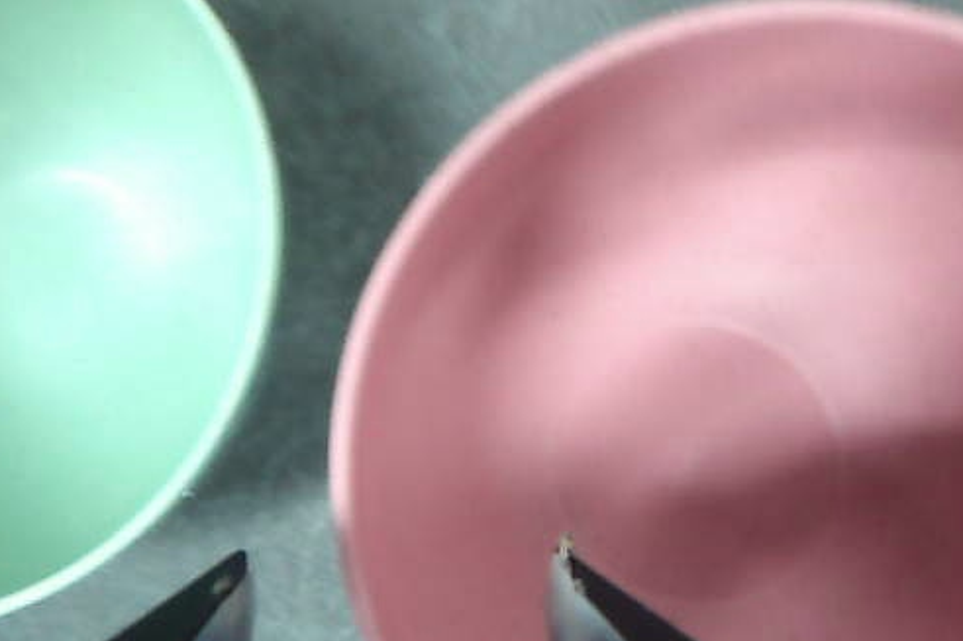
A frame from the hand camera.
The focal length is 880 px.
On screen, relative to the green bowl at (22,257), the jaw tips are lower.
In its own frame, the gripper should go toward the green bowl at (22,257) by 102 mm to the left and 23 mm up.
